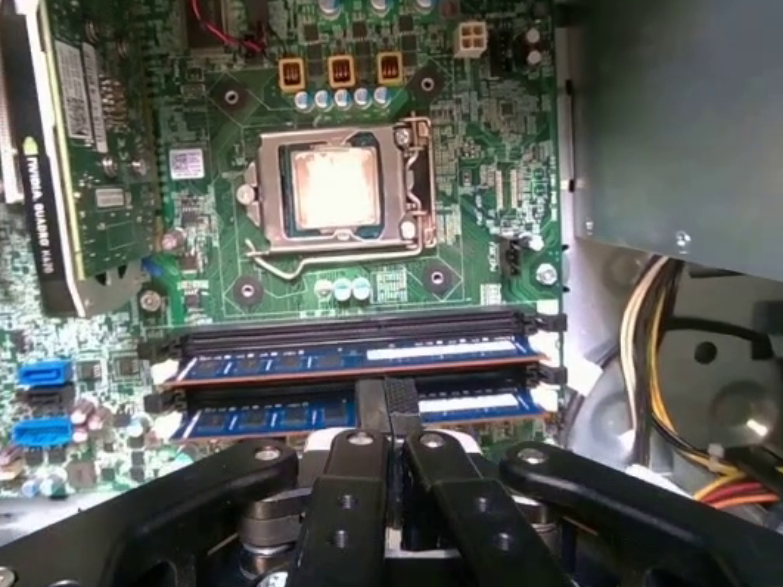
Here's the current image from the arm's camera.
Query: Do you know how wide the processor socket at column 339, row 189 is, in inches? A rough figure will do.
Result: 2in.
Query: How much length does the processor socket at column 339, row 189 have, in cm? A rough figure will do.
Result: 7cm.
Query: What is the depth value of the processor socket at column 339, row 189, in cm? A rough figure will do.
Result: 22cm.
